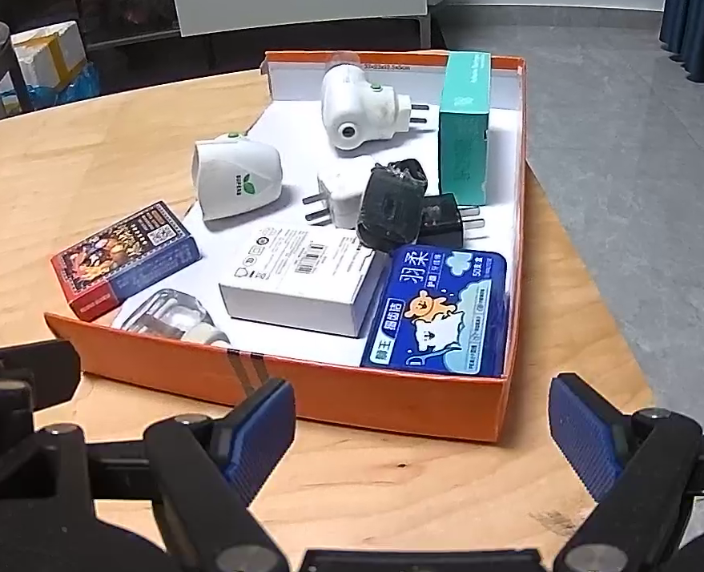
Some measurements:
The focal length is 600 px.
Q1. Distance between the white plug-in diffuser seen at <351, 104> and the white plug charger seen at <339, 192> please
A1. Around 8.8 cm.

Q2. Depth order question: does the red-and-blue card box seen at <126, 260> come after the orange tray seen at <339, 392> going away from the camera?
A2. Yes.

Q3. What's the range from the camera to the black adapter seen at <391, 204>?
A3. Around 31.8 cm.

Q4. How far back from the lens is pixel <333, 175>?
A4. Around 36.3 cm.

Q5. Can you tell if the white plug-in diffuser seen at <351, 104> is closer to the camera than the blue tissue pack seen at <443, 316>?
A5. No.

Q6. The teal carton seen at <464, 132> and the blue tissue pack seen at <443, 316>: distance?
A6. Around 12.7 cm.

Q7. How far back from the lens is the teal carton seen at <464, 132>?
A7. Around 33.4 cm.

